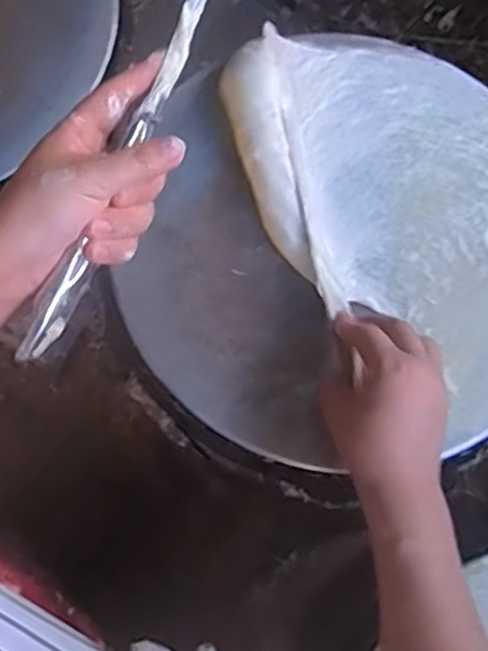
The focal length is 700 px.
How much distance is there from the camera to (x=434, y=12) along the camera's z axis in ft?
4.990

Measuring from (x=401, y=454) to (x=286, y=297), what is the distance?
155mm

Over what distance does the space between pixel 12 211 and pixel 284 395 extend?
262mm

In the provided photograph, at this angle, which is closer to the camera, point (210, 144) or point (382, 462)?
point (382, 462)

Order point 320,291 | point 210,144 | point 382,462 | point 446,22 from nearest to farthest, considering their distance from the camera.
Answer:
point 382,462 → point 320,291 → point 210,144 → point 446,22

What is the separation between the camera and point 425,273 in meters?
0.548

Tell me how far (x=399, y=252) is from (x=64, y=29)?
343mm

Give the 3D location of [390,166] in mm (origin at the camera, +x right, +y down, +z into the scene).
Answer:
(120, -131, 570)

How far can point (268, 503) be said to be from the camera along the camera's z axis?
1.214 m

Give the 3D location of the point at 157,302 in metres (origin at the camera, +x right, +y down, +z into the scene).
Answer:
(-0.068, -0.019, 0.538)

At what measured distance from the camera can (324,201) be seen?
553mm

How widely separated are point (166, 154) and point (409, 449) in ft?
0.755

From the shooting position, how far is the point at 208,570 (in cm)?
118.4

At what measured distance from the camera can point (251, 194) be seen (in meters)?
0.550

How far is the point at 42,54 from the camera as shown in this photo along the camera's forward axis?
0.576 metres

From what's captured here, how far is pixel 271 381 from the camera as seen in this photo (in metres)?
0.526

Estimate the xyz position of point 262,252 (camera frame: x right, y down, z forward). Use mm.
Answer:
(14, -58, 545)

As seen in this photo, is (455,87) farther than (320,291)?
Yes

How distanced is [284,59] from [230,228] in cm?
15.7

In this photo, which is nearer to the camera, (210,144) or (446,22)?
(210,144)

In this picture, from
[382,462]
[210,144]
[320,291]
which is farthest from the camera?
[210,144]

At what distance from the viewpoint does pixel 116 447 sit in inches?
52.49

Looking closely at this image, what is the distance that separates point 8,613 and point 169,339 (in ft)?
0.830
